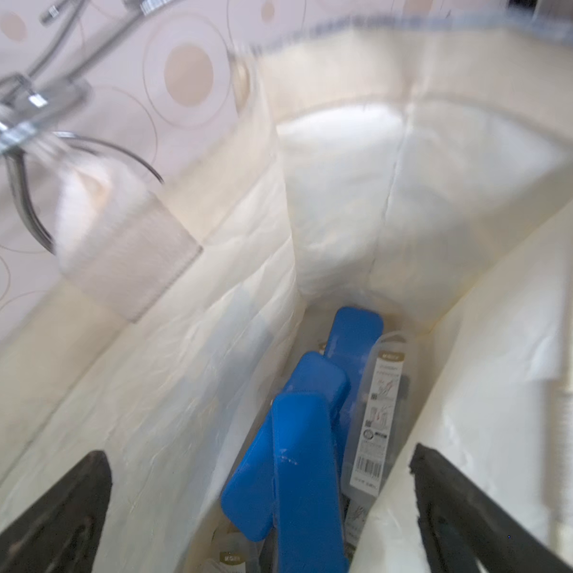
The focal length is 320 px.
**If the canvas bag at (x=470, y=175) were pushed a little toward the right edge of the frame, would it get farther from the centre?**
yes

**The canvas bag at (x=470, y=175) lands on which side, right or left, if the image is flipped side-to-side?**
left

